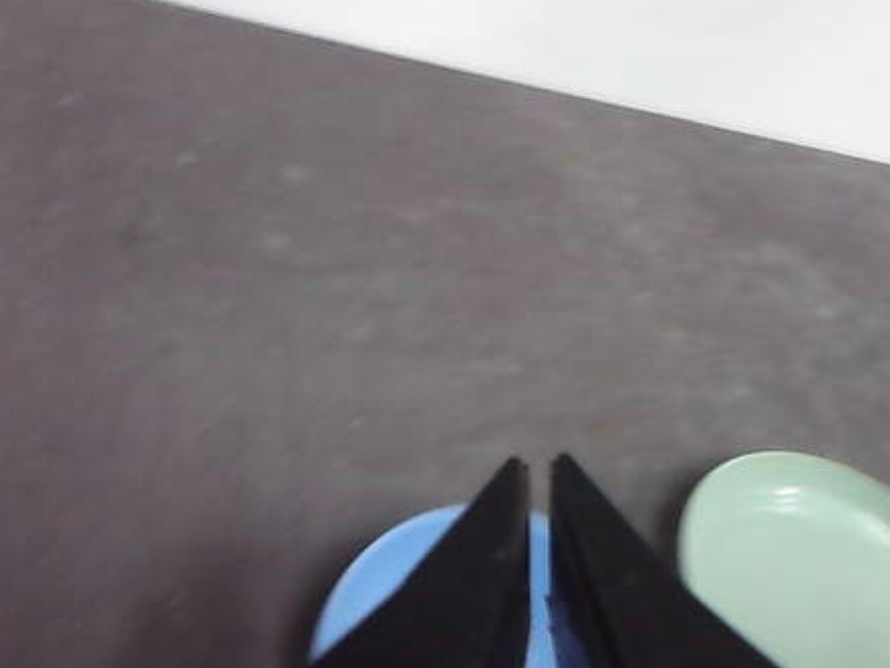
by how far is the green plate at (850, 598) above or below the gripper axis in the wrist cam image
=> Should be 260mm down.
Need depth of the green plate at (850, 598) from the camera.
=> About 479mm.
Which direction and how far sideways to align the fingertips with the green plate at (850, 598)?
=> Probably 161mm right.
